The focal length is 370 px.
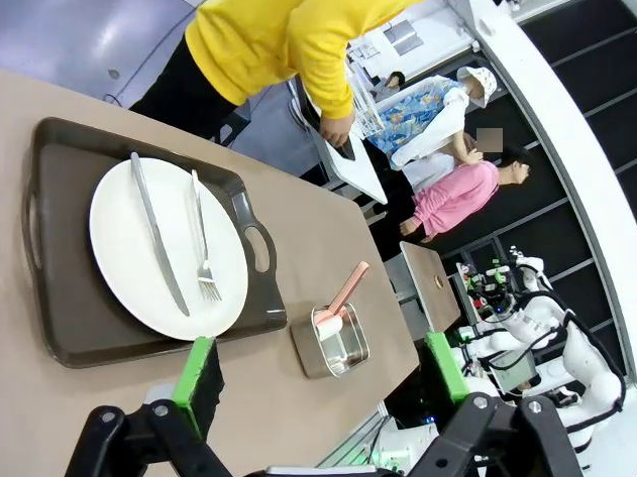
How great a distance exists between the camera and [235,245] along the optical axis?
55.8cm

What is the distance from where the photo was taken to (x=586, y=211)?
113.95 inches

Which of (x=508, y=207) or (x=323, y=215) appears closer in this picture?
(x=323, y=215)

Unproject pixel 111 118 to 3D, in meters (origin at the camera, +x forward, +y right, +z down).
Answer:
(0.458, -0.302, -0.177)

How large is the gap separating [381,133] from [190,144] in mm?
1700

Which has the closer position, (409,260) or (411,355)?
(411,355)

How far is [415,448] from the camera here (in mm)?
897

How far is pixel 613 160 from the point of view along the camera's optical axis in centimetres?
273.9

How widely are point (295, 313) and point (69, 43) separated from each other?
1.778 metres

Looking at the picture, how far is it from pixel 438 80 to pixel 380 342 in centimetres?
165.0

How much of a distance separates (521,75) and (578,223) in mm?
1640

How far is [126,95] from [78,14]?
62.2 cm

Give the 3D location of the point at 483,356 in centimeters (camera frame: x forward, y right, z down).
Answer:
(190.0, 95.2, 68.0)

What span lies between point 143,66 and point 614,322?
4592mm

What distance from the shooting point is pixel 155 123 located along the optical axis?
54.3cm

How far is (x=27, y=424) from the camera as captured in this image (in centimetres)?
21.6

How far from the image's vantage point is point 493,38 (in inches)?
127.26

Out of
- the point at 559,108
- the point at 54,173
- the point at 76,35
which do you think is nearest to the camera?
the point at 54,173

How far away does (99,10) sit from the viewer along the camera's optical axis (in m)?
1.581

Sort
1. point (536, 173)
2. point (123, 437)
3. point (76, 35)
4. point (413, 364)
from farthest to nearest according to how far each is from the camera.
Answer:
point (536, 173)
point (76, 35)
point (413, 364)
point (123, 437)

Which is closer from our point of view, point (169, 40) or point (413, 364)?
point (413, 364)

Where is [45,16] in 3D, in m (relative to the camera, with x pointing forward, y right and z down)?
(1.228, -1.376, -1.133)

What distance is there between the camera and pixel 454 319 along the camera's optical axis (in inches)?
100.58
